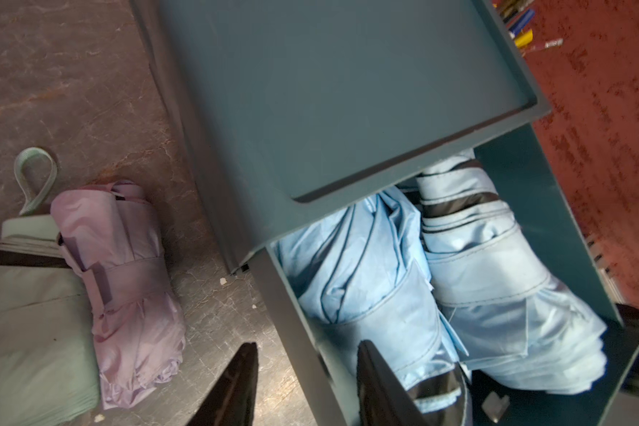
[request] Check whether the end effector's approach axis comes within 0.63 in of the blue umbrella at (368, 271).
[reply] no
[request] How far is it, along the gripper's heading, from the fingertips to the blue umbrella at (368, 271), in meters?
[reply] roughly 0.013 m
